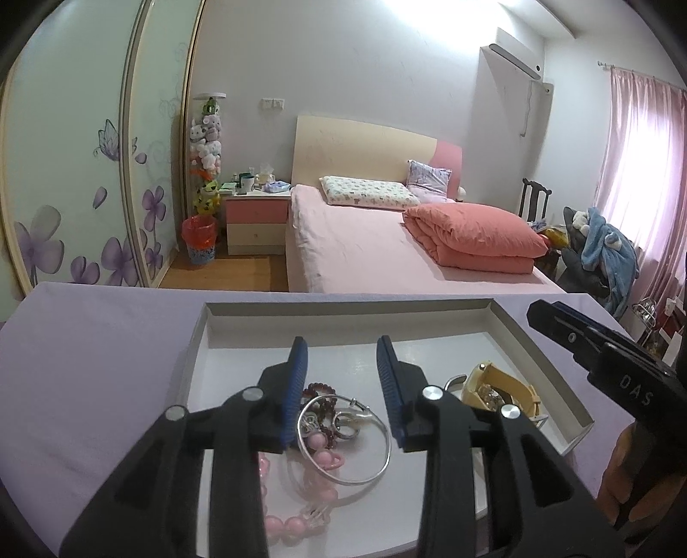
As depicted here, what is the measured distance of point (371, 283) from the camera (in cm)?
95.0

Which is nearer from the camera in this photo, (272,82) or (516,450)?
(516,450)

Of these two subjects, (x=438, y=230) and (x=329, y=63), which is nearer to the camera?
(x=438, y=230)

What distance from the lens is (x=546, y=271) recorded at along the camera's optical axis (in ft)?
6.63

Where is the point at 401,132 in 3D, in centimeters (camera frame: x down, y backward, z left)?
(-119.9, -186.0, -47.7)

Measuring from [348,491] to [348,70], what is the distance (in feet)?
7.42

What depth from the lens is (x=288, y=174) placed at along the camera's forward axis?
1917 mm

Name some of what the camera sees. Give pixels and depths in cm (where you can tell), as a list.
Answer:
- white tray (196, 365): 17.1 cm
- pink bead bracelet (296, 494)
- silver bangle (344, 442)
- cream watch (503, 391): 18.2 cm
- dark red bead bracelet (321, 389)
- lilac tablecloth (99, 369)

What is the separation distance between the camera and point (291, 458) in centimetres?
14.2

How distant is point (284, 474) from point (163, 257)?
1798mm

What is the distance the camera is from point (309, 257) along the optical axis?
42.26 inches

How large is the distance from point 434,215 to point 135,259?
1.59m

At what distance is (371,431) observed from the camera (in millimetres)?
170

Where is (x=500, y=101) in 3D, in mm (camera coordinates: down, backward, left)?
(-1813, -1842, -1592)

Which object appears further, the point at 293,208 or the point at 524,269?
the point at 293,208

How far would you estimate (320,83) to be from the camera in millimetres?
1583

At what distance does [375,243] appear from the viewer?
124.4cm

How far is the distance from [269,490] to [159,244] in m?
1.75
